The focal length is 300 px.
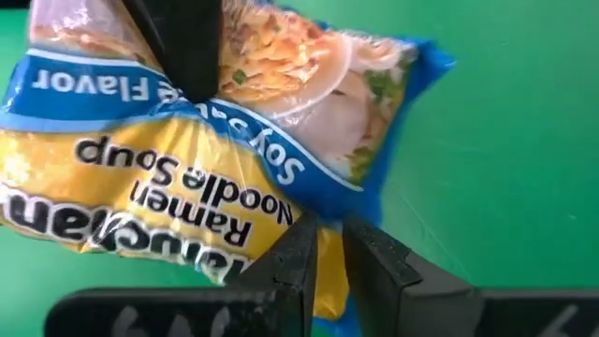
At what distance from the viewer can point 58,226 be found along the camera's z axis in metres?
0.09

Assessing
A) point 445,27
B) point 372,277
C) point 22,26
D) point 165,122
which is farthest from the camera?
point 22,26

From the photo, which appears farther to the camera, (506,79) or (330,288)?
(506,79)

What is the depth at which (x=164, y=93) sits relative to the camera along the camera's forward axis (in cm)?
9.8

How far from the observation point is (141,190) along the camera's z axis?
95mm

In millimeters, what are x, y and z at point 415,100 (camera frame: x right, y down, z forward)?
(52, -33, 140)

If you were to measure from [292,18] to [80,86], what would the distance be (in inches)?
2.83

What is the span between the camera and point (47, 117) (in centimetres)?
8.8

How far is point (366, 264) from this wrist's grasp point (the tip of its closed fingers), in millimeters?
34

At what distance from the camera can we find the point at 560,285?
0.11 meters

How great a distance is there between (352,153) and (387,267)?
0.158 feet

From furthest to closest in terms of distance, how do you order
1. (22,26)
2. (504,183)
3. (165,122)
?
(22,26)
(504,183)
(165,122)

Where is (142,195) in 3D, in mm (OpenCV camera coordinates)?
(-50, 7, 95)

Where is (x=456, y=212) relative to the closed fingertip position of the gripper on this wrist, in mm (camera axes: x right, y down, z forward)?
(53, -2, 14)

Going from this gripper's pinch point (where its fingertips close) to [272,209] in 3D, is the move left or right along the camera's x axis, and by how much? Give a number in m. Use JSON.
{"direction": "left", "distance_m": 0.020}

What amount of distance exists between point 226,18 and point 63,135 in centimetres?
6.4

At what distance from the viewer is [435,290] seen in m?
0.06

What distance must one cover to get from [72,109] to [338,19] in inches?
5.20

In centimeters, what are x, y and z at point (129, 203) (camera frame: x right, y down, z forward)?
(-5.4, 1.0, 9.5)

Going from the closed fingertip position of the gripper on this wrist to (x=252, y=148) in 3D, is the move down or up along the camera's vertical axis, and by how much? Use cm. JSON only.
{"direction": "up", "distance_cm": 2.7}

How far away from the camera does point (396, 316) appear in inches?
2.36

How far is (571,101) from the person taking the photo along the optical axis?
0.13 m

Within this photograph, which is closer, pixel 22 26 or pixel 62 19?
pixel 62 19

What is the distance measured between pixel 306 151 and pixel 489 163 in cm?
8.2

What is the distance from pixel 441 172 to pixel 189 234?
103mm

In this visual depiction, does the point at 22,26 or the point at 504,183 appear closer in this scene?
the point at 504,183

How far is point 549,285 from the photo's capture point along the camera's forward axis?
111 millimetres
